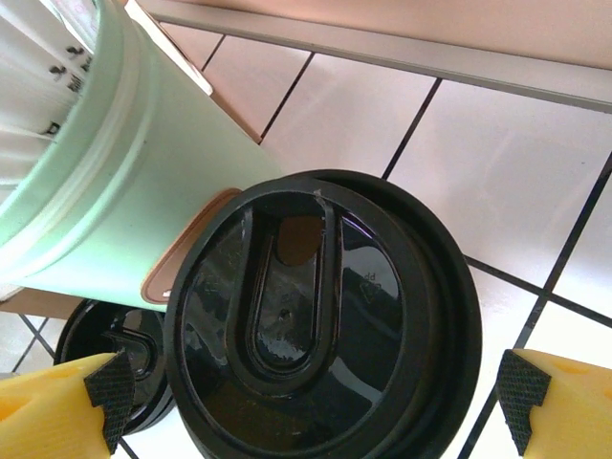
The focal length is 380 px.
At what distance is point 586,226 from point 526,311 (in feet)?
0.16

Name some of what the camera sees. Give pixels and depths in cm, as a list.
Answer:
- black lid [316, 315]: 9.0 cm

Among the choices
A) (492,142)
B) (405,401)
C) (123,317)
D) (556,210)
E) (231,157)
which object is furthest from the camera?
(123,317)

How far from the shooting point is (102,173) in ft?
0.33

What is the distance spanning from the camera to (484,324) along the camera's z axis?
0.18 meters

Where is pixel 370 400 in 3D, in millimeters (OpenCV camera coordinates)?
(14, 35, 79)

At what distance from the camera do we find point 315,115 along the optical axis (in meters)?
0.26

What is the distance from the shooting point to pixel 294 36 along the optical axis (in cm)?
29.7

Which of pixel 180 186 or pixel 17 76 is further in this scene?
pixel 180 186

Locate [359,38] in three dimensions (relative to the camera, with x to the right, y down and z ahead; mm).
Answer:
(38, -139, 268)

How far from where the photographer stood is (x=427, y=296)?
8.0 cm

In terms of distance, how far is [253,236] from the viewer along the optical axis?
102 millimetres

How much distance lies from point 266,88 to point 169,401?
0.738 feet

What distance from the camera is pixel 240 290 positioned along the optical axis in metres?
0.10

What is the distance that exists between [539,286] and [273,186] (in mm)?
145

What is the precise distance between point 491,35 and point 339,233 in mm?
203

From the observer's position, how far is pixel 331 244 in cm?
8.9

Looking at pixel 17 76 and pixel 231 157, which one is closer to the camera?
pixel 17 76
